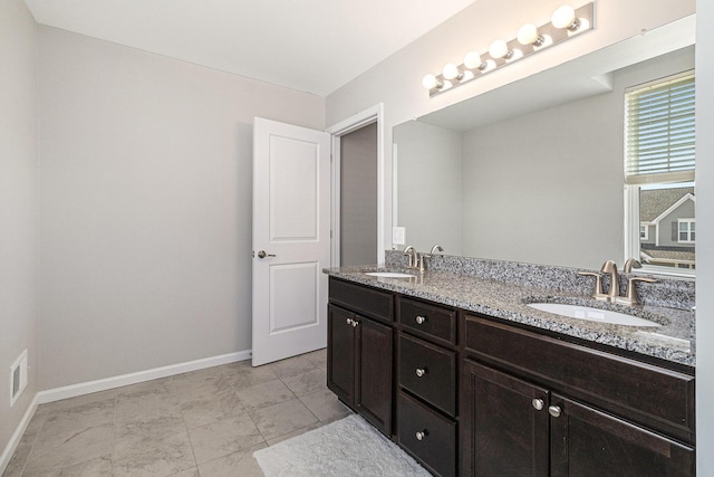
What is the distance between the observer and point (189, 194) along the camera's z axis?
2686mm

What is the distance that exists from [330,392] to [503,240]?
4.96 ft

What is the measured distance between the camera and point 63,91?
2.24 meters

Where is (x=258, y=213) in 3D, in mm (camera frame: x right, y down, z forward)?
(-794, -197, 2787)

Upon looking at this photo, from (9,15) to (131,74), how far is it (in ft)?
2.41

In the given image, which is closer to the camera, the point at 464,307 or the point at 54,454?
the point at 464,307

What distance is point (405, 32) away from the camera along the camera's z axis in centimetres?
226

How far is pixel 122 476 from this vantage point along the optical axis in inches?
61.2

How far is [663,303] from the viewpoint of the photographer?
48.3 inches

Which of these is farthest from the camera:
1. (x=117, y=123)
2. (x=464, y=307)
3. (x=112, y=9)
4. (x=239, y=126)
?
(x=239, y=126)

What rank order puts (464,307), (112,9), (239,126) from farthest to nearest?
(239,126) > (112,9) > (464,307)

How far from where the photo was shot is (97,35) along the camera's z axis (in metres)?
2.30

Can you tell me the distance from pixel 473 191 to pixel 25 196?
252 cm

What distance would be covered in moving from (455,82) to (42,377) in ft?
10.4

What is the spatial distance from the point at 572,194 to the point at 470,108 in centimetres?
75

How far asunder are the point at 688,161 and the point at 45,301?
3354 millimetres

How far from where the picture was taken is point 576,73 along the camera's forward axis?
1519mm

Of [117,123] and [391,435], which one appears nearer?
[391,435]

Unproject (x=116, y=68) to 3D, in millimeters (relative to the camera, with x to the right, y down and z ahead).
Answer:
(-1669, -1177, 2406)

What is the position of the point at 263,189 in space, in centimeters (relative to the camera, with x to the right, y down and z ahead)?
(-75, -40, 281)

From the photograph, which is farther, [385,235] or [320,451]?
[385,235]

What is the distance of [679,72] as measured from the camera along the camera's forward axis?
1.22 m

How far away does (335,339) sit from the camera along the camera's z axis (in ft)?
6.93
